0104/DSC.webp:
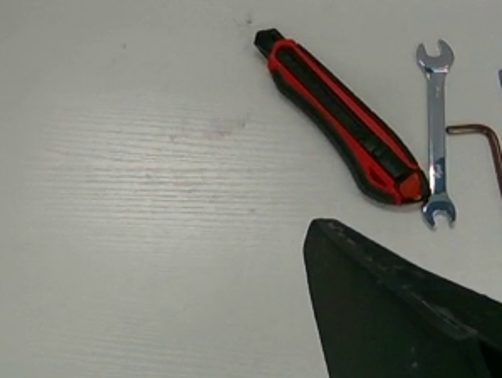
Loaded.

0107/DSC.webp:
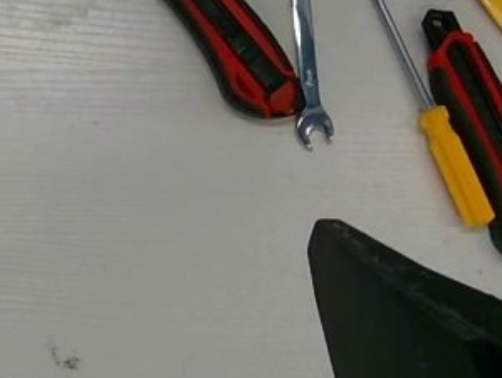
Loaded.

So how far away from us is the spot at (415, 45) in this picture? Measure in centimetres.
38.9 cm.

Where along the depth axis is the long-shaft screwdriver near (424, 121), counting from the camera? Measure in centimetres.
It's 38.0 cm away.

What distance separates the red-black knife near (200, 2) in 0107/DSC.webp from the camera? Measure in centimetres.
Estimated at 34.5 cm.

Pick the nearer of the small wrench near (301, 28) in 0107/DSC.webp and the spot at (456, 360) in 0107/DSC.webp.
The spot at (456, 360) in 0107/DSC.webp, I think.

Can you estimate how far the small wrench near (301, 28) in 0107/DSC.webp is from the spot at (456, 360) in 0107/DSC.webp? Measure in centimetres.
30.6 cm or so.

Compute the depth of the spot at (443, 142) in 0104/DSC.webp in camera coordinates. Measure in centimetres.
About 47.0 cm from the camera.

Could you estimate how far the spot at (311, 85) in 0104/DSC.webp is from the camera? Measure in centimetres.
Its depth is about 46.1 cm.

